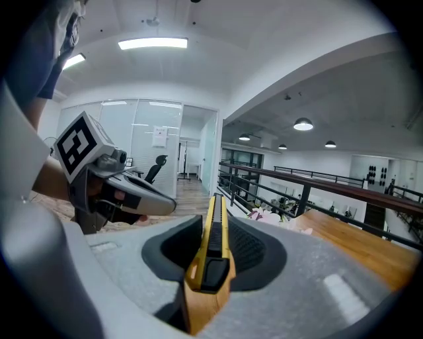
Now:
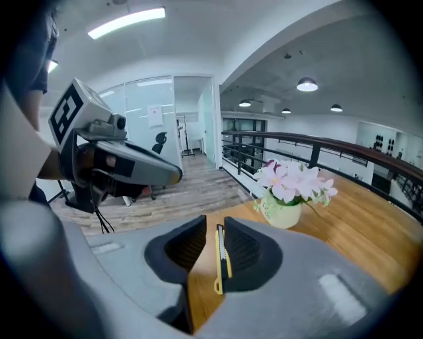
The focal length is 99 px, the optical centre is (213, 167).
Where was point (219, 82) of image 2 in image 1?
[224, 117]
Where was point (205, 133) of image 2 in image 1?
[204, 161]
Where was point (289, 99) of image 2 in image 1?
[286, 136]
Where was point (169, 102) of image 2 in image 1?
[175, 126]
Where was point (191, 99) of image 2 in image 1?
[196, 126]
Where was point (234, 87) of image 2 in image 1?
[237, 122]
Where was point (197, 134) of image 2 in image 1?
[196, 160]
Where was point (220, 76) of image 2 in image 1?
[225, 111]
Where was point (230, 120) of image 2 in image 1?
[229, 150]
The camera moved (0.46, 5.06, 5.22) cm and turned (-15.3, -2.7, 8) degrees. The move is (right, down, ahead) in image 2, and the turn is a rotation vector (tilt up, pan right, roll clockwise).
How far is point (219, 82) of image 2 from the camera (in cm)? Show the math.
In image 1: (224, 117)
Lens distortion: too large to triangulate
Depth ≈ 201.2 cm
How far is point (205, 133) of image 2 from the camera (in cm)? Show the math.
In image 1: (204, 161)
Lens distortion: small
Without the rotation = (204, 161) rotated by (15.3, 2.7, -8) degrees = (206, 135)
Parallax in y = 135 − 133 = 2 px, too small to triangulate
Depth ≈ 323.8 cm
